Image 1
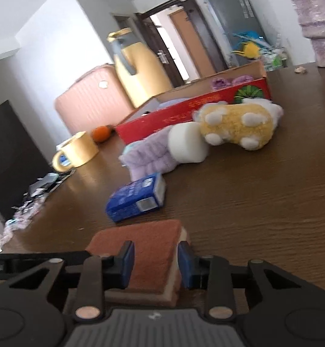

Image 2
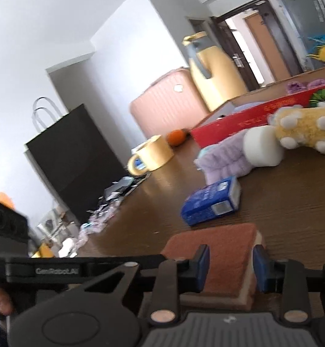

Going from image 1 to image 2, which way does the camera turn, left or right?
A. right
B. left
B
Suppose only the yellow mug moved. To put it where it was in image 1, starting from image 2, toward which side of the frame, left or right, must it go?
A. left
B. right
A
